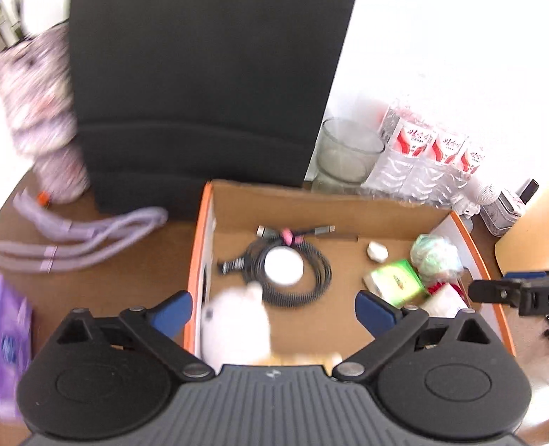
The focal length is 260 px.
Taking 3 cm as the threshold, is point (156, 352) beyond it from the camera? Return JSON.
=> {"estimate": true}
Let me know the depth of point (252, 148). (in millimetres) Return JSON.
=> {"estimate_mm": 245}
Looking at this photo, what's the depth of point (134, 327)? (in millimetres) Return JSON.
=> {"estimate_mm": 75}
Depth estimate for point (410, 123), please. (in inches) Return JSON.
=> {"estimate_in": 11.2}
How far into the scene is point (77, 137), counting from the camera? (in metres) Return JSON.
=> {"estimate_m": 0.249}
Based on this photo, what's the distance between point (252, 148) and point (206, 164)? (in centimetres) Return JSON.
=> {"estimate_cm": 5.3}
